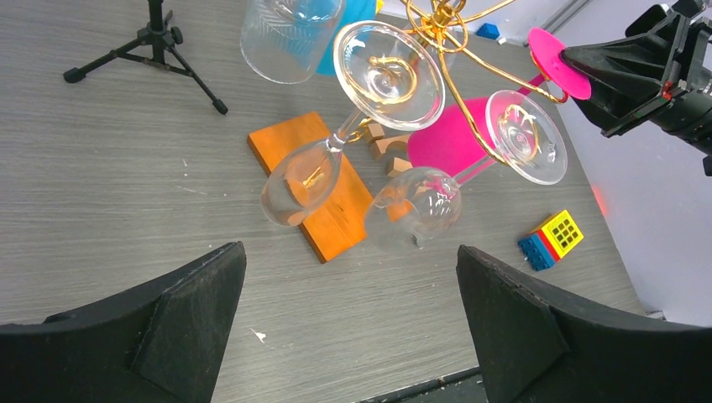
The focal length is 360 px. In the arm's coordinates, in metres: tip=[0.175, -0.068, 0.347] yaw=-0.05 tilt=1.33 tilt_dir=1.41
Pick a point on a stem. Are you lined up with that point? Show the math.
Stem: at (337, 138)
Where the gripper would land if lowered vertically: (242, 327)
Gap right in the picture ≈ 0.020 m
Gap up in the picture ≈ 0.104 m
Picture right, in the arm's axes = (cos(yaw), sin(yaw)) = (cos(-0.05), sin(-0.05)) = (0.999, -0.050)
Picture up, in the arm's axes = (-sin(yaw), cos(yaw)) = (0.050, 0.999)
Move = gap right × picture right + gap up × picture up = 0.020 × (0.999, -0.050) + 0.104 × (0.050, 0.999) = (0.025, 0.103) m
New position = tip + move = (0.175, -0.068) + (0.025, 0.103) = (0.200, 0.035) m
Length of the move = √(0.025² + 0.103²) = 0.106 m
Lined up (within 0.02 m)? 0.106 ≥ 0.02, so no
